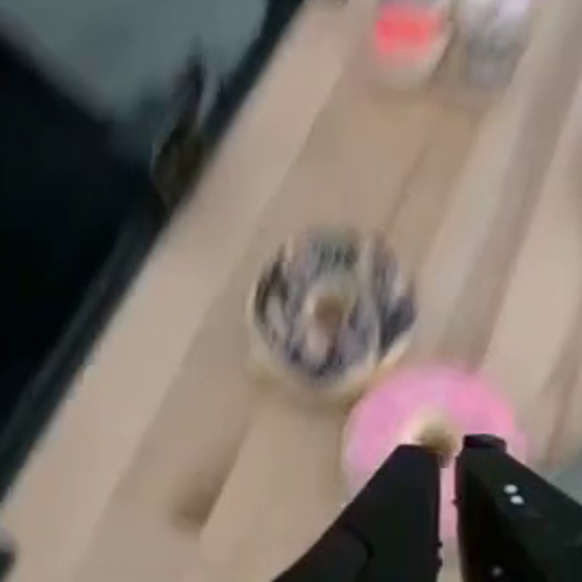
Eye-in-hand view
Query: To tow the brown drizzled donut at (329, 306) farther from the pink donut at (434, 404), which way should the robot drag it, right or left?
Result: left
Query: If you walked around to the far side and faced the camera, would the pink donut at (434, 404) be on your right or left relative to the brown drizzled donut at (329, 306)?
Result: left
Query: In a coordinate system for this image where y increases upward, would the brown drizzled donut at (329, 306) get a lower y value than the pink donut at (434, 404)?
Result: no
